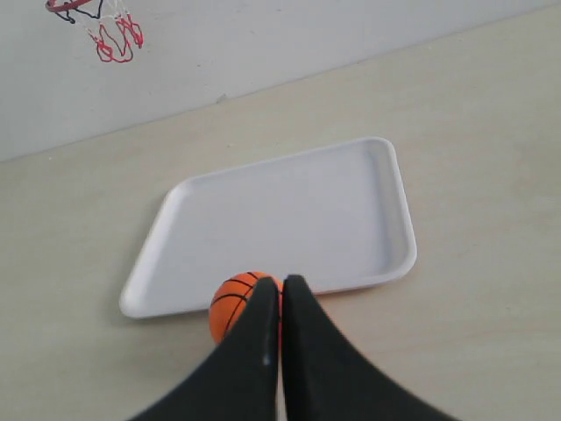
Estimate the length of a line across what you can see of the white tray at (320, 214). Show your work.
Actual size ≈ 26.5 cm
Edges: (135, 265), (406, 203)
Apparent size = sqrt((406 - 135)^2 + (265 - 203)^2) = 278 px
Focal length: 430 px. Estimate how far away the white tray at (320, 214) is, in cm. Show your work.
Depth = focal length * actual size / apparent size = 430 * 26.5 / 278 = 41.0 cm
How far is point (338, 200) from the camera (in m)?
0.415
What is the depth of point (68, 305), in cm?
43.1
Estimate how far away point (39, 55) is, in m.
0.668
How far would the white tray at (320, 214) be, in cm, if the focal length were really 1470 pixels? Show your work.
Depth = focal length * actual size / apparent size = 1470 * 26.5 / 278 = 140.1 cm
